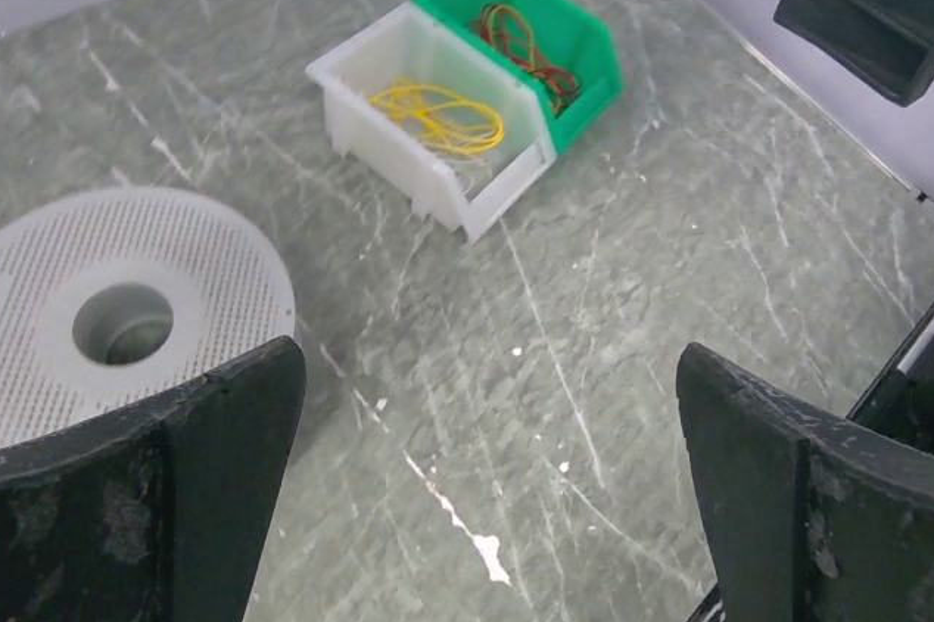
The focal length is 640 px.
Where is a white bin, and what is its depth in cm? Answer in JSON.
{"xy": [408, 47], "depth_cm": 57.0}
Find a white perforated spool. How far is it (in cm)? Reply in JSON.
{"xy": [13, 383], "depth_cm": 35.3}
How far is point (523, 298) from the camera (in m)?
0.528
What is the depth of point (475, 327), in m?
0.506
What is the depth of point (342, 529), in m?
0.418
